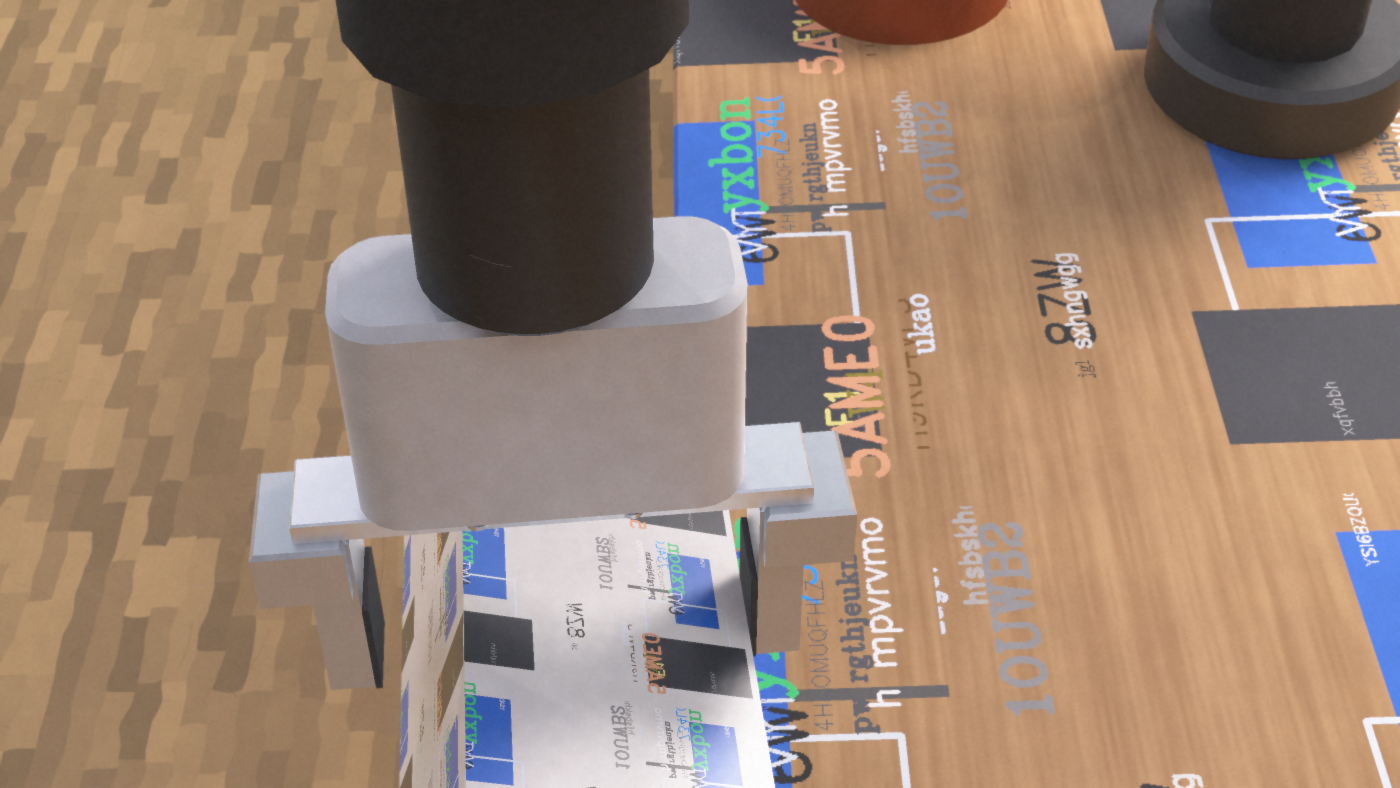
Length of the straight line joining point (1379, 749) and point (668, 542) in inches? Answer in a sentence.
The direct distance between point (1379, 749) and point (668, 542) works out to 9.9 inches.
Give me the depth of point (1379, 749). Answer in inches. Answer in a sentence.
Point (1379, 749) has a depth from the camera of 22.2 inches.
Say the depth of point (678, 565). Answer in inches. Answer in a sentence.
Measured from the camera, point (678, 565) is 17.9 inches away.
